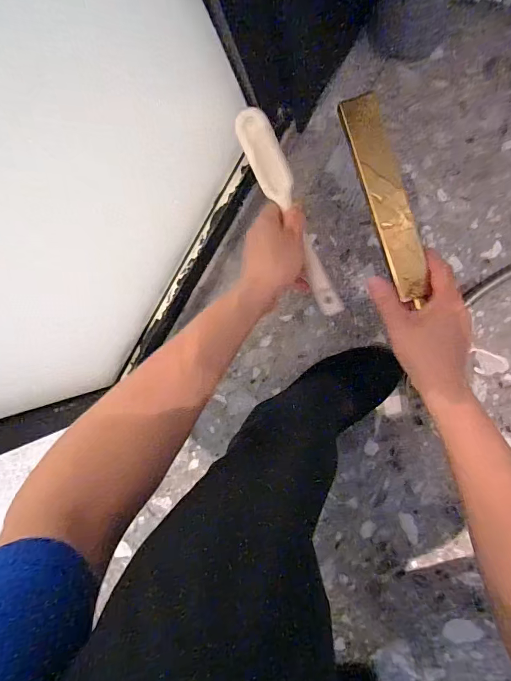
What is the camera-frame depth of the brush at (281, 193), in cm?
40.3
